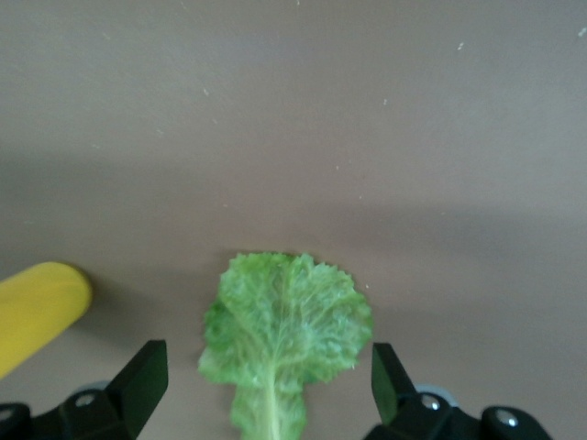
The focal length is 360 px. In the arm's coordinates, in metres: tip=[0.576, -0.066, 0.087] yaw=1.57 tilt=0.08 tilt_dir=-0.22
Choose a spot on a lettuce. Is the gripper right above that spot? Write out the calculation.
Lettuce: at (288, 320)
Where the gripper would land: (280, 287)
Gap right in the picture: about 0.005 m
Gap up in the picture: about -0.023 m
Picture right, in the arm's axes = (cos(yaw), sin(yaw)) = (cos(1.57), sin(1.57)) = (0.001, 1.000)
Picture up, in the arm's axes = (-sin(yaw), cos(yaw)) = (-1.000, 0.001)
Move = gap right * picture right + gap up * picture up = 0.005 * (0.001, 1.000) + (-0.023) * (-1.000, 0.001) = (0.023, 0.005) m
New position = tip + move = (0.576, -0.066) + (0.023, 0.005) = (0.599, -0.061) m
Length of the move = sqrt(0.023^2 + 0.005^2) = 0.024 m
Lined up (within 0.02 m)? 0.024 >= 0.02, so no
